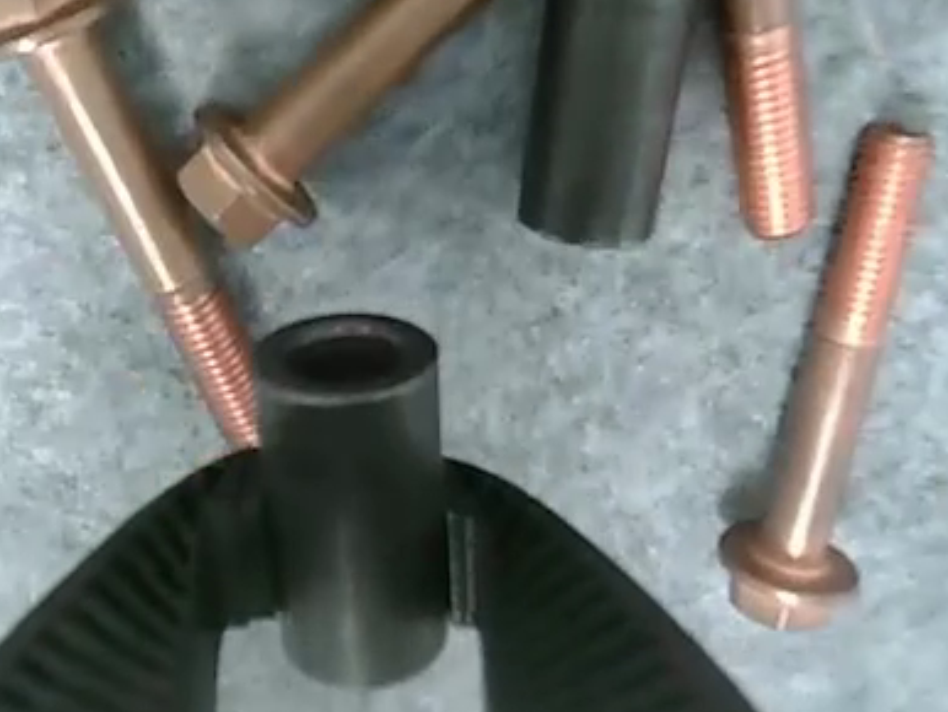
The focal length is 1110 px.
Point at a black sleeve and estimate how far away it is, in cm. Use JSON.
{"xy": [349, 448], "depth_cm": 11.0}
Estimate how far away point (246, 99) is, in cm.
14.9
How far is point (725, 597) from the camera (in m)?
0.184
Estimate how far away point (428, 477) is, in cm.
11.6
